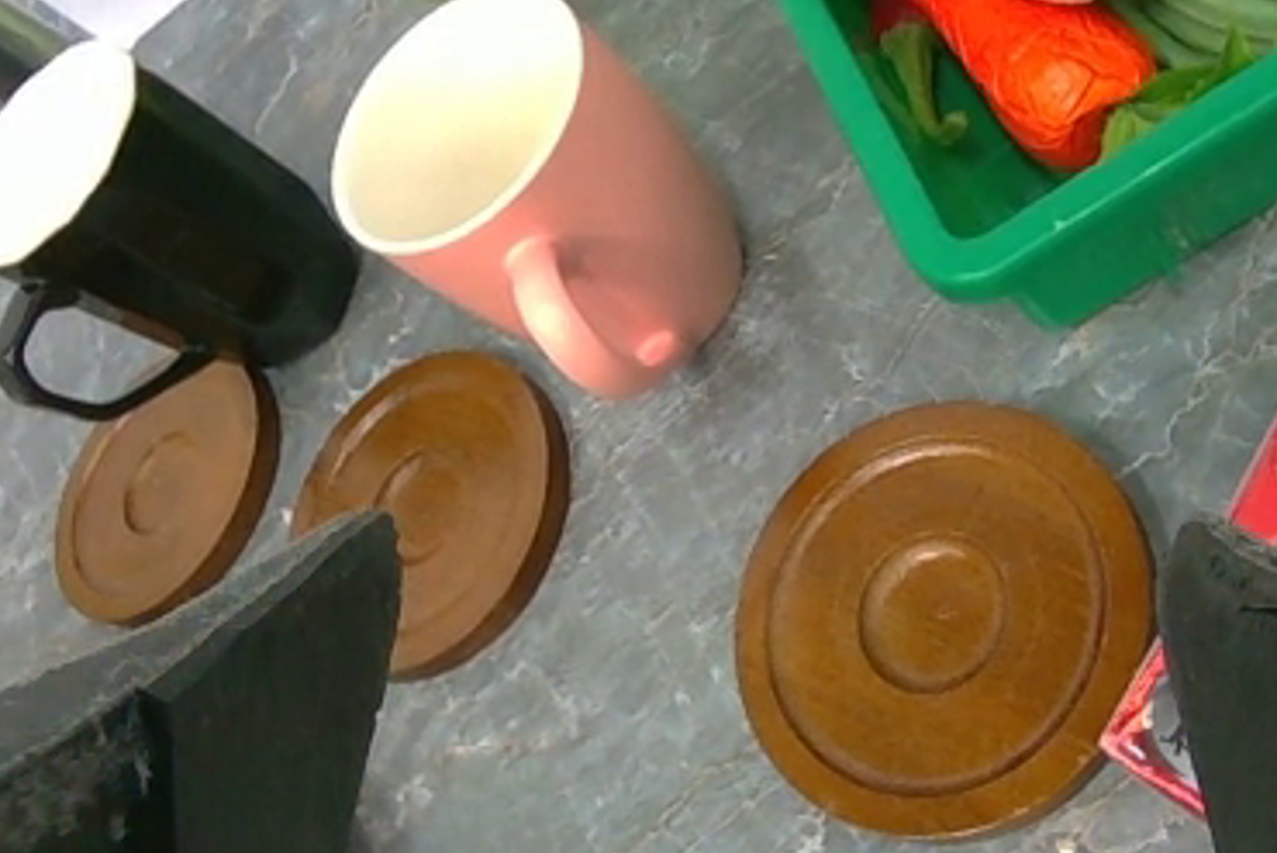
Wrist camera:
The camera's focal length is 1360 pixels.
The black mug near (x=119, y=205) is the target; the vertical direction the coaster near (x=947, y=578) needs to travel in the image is up.
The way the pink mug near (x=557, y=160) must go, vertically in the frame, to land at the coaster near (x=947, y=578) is down.
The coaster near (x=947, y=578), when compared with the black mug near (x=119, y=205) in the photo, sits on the right.
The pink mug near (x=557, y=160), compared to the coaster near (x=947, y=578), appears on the left side in the image.
